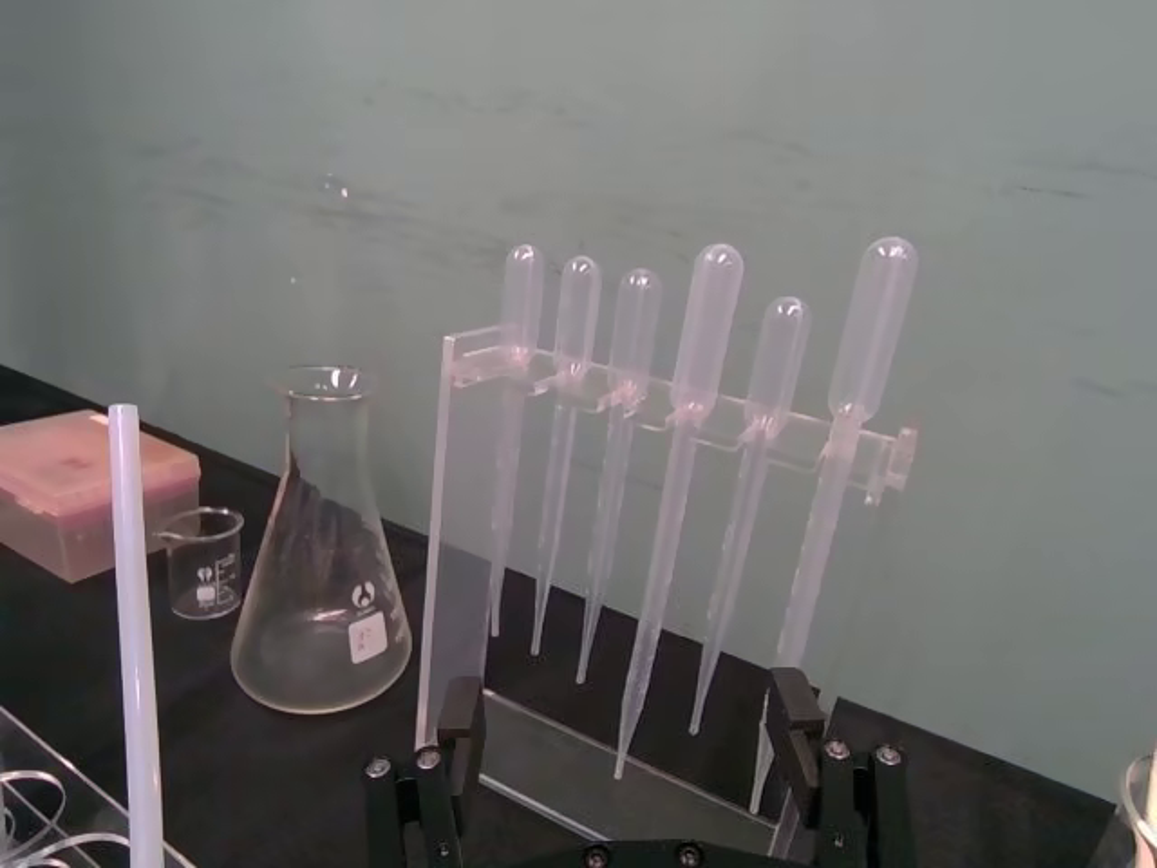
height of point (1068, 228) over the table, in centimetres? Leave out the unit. 25.7
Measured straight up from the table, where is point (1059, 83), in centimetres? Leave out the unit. 34.6
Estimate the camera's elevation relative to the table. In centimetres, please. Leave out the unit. 24.6
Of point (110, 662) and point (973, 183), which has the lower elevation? point (110, 662)
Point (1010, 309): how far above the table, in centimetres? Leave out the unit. 19.6
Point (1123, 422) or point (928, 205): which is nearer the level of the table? point (1123, 422)
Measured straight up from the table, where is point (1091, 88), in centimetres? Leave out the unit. 34.4
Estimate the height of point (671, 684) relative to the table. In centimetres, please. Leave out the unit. 0.0
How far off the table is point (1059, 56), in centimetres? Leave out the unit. 36.2
